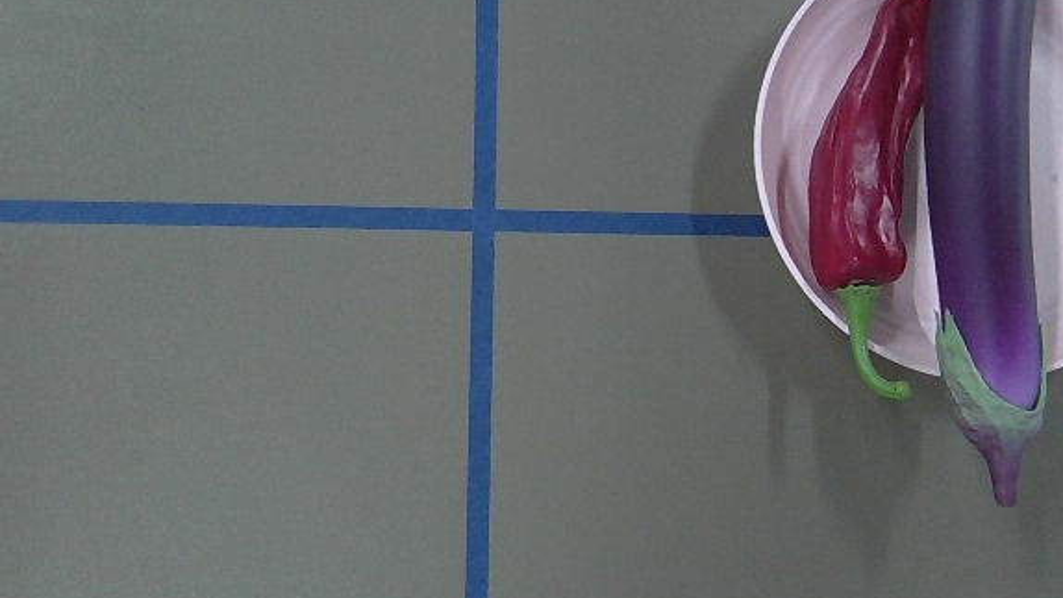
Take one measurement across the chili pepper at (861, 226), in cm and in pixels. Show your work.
Real size: about 14.9 cm
Edge pixels: (854, 359), (872, 23)
Size in pixels = sqrt((872 - 854)^2 + (359 - 23)^2) = 336 px
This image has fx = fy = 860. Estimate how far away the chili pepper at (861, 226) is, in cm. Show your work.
Distance = focal length * real size / size in pixels = 860 * 14.9 / 336 = 38.1 cm
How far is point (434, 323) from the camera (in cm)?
38.5
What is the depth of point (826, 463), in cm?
39.1
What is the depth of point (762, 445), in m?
0.390
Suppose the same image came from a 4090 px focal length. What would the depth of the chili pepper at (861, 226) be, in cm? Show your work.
Distance = focal length * real size / size in pixels = 4090 * 14.9 / 336 = 181.4 cm
